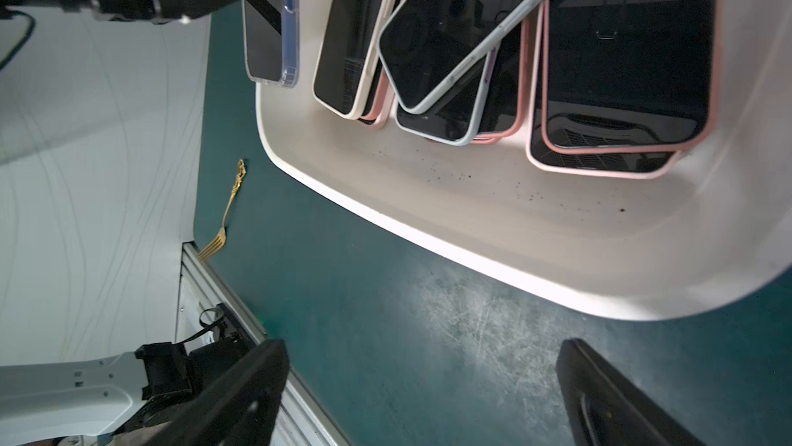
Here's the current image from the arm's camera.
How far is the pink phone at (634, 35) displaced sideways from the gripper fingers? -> right: 111 mm
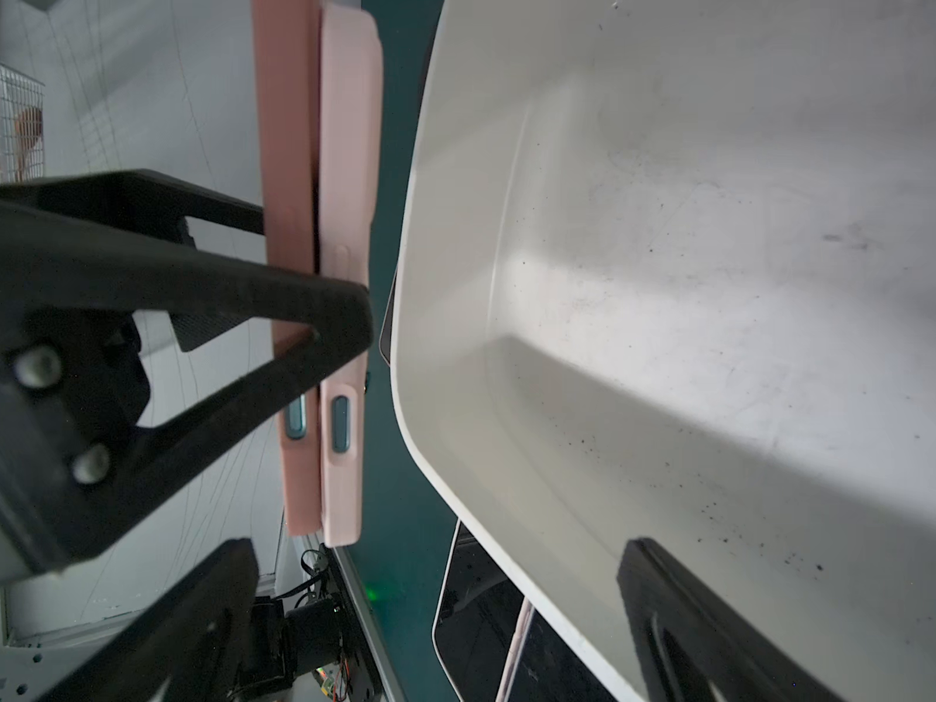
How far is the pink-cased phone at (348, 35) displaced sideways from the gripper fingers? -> left: 17 mm
